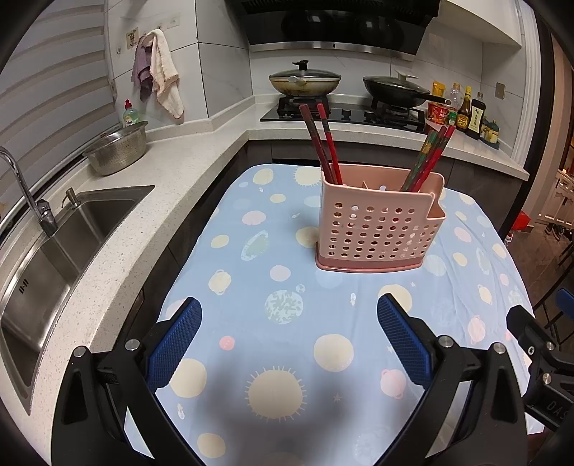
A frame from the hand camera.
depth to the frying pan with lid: 67.4 cm
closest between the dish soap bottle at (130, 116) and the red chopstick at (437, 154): the red chopstick
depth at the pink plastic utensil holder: 26.4 cm
